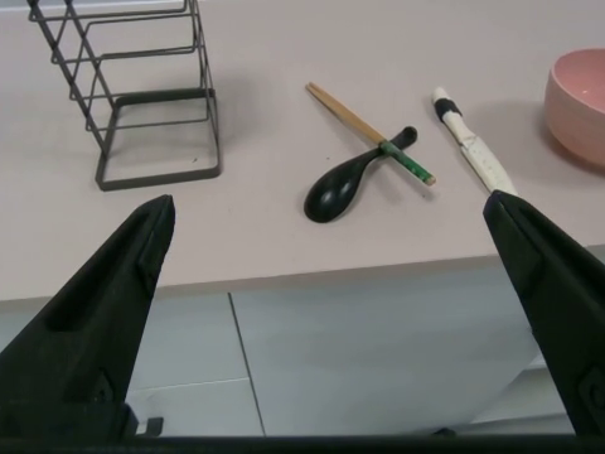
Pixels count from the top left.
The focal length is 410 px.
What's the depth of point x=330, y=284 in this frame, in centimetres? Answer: Approx. 32.1 cm
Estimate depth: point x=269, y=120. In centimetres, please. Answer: Approx. 46.7 cm
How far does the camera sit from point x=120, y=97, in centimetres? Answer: Approx. 49.3 cm
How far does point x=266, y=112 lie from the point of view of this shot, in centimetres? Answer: Approx. 47.8 cm
